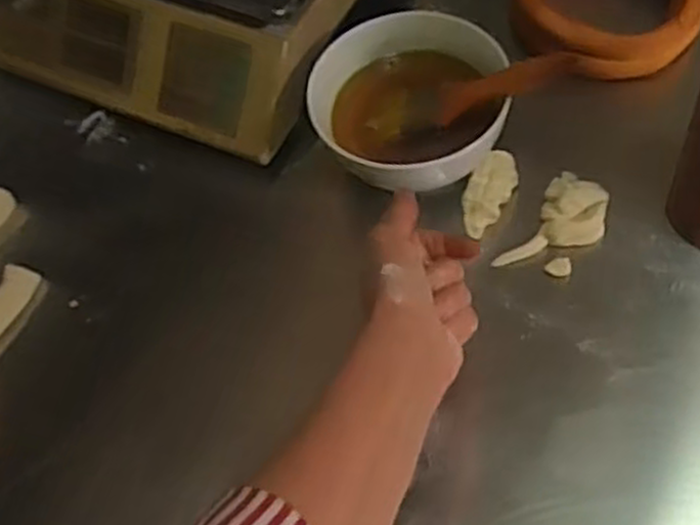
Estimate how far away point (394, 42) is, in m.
0.588
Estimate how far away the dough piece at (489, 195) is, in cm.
60.8
